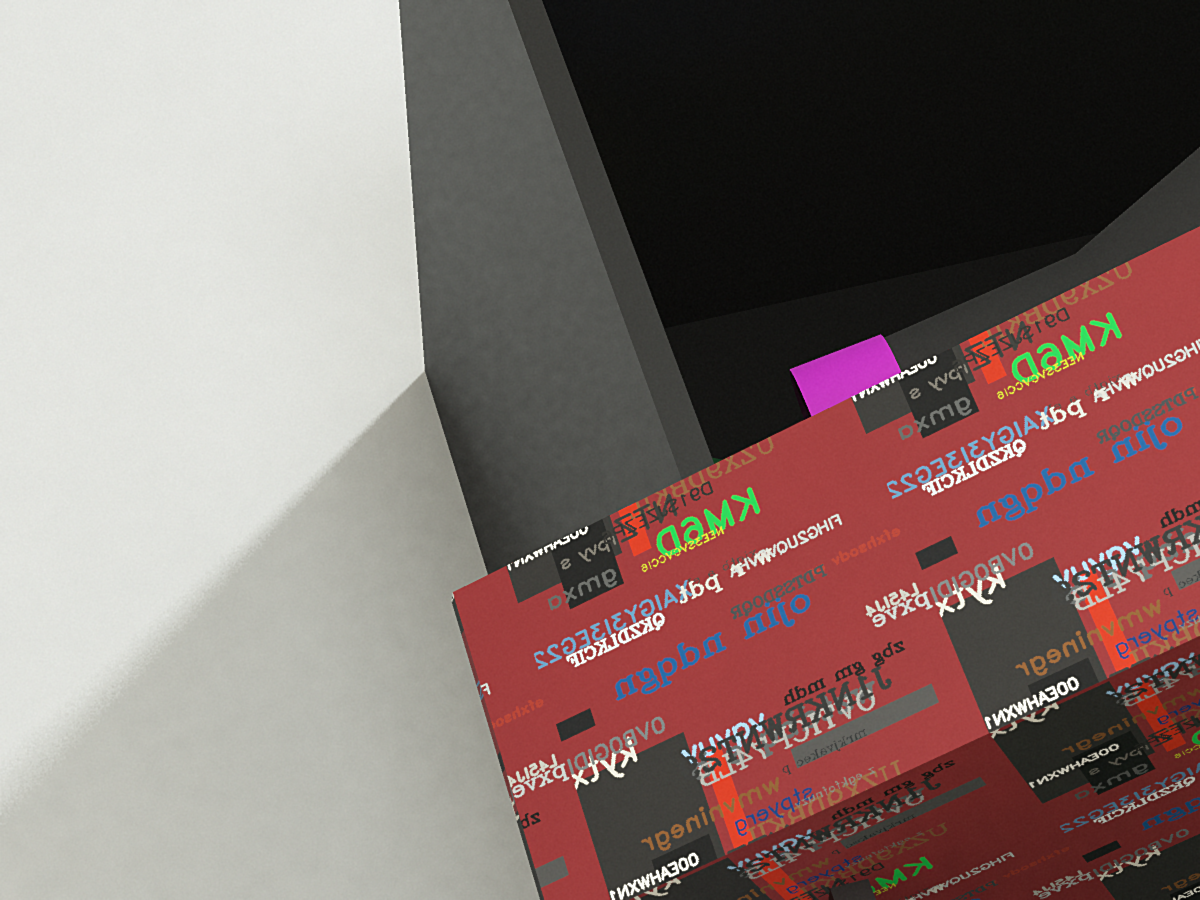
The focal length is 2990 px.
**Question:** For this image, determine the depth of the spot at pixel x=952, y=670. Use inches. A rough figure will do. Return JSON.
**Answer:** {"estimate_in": 15}

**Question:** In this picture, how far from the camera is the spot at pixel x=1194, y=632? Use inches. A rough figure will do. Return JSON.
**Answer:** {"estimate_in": 14}

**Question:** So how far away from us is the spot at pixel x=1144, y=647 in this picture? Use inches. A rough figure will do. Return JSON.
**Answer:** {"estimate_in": 14}

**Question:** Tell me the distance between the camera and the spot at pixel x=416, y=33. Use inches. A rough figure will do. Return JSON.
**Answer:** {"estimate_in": 23}

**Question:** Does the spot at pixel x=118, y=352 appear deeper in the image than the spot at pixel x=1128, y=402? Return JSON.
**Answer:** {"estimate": true}

